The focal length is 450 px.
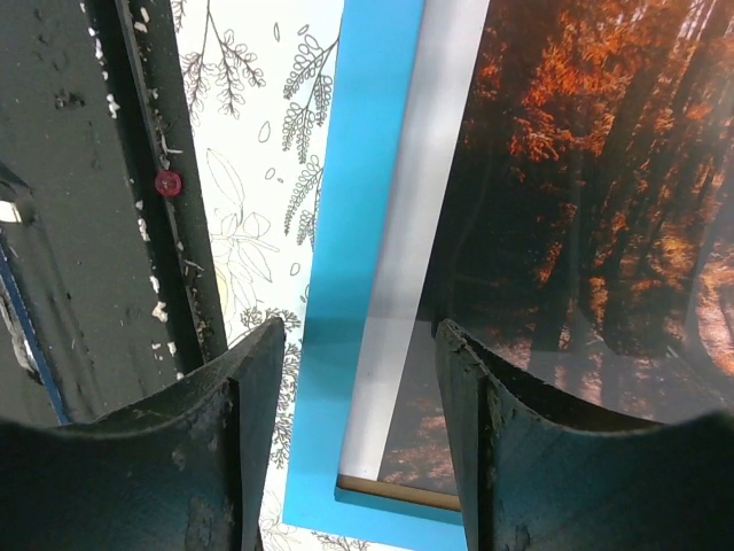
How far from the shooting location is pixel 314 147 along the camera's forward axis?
0.473ft

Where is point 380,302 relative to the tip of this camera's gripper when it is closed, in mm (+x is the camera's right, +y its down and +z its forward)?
(7, -9, 6)

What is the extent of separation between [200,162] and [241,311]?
0.06 m

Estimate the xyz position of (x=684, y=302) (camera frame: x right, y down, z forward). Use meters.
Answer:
(0.101, 0.008, 0.141)

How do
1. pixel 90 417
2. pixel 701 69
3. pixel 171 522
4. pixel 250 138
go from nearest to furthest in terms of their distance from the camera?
pixel 171 522 < pixel 701 69 < pixel 250 138 < pixel 90 417

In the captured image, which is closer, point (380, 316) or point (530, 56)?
point (530, 56)

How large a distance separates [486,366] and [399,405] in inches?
3.05

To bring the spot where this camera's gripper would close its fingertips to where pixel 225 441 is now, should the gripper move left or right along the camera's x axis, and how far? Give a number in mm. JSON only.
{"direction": "left", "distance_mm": 25}

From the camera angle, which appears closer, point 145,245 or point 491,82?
point 491,82

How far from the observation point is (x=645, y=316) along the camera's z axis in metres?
0.14

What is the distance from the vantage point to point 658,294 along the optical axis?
14.1cm

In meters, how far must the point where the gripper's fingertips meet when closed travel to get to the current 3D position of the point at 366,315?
0.006

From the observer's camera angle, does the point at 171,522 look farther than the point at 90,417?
No

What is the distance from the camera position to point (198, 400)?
0.08m

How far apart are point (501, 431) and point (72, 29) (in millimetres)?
163

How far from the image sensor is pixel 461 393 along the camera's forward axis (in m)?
0.11

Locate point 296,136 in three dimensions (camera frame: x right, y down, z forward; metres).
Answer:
(-0.022, -0.045, 0.143)

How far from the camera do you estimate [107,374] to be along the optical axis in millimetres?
188

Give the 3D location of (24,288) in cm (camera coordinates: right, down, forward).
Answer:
(-13.4, 0.5, 17.4)

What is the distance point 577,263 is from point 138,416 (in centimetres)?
12.6

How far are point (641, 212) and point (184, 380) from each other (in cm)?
13.2

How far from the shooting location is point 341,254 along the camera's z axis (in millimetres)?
143

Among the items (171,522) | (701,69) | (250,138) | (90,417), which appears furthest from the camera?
(90,417)

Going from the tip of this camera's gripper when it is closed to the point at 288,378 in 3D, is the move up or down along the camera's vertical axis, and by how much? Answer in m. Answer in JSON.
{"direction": "down", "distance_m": 0.023}

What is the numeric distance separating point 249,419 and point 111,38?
0.411 ft

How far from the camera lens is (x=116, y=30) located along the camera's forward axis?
13.9cm

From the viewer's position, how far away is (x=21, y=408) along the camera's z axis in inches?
7.68
